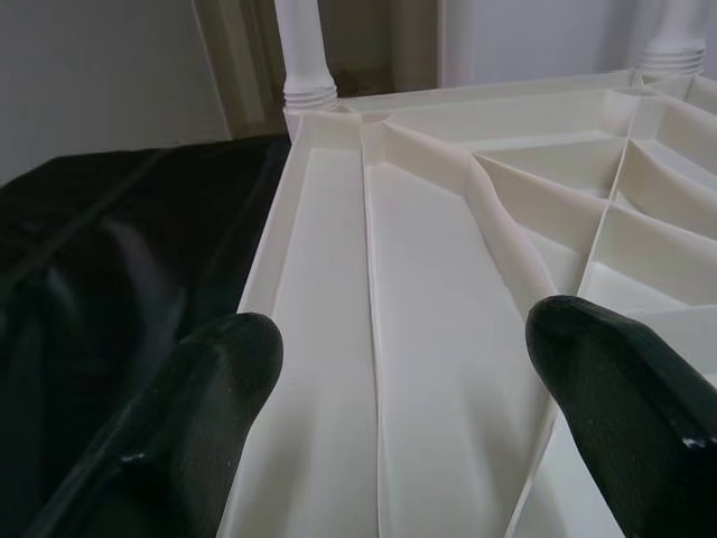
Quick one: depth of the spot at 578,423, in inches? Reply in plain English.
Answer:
The photo places the spot at 578,423 at a depth of 3.4 in.
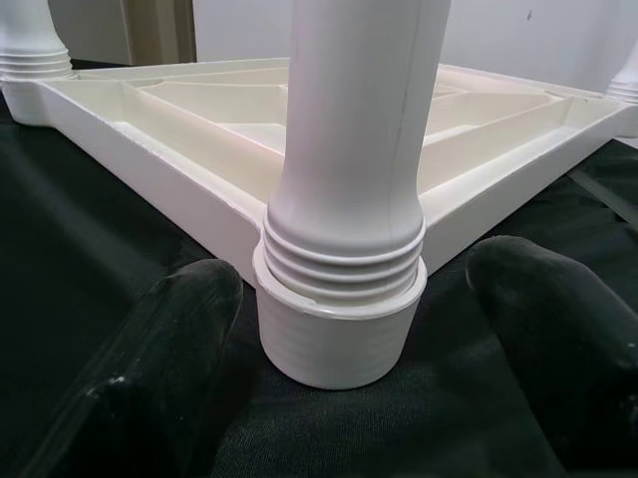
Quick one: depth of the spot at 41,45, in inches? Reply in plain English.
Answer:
The photo places the spot at 41,45 at a depth of 11.6 in.
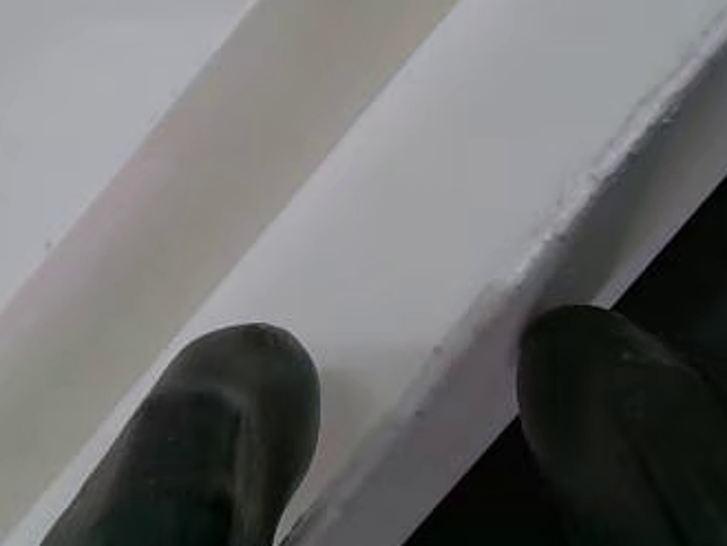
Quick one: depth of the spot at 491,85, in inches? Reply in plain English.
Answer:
The photo places the spot at 491,85 at a depth of 4.2 in.
